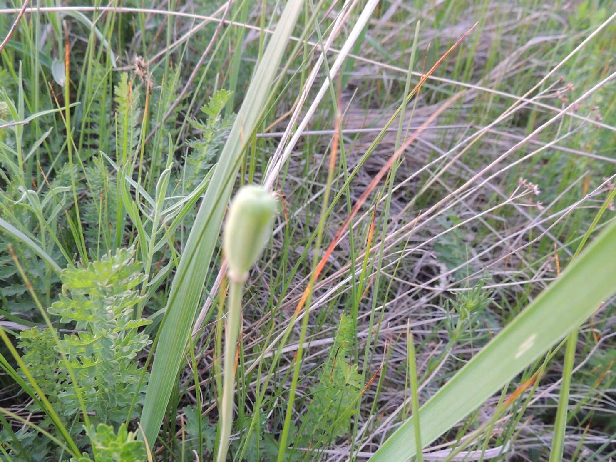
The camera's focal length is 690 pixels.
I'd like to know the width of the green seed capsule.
1.6 cm
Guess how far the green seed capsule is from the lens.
24.0 cm
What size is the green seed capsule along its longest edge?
3.4 cm
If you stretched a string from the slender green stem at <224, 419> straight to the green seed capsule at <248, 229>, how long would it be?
10.1 cm
